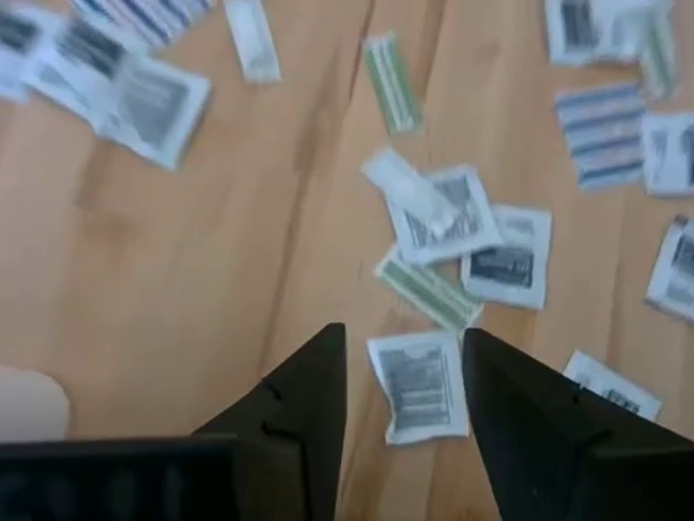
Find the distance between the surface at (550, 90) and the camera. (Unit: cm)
28.2 centimetres

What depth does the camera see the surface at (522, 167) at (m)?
0.272 metres

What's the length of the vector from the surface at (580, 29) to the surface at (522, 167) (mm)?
103 millimetres

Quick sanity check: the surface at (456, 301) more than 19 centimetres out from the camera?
Yes

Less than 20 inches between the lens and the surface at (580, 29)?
Yes

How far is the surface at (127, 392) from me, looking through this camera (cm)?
23.9 centimetres

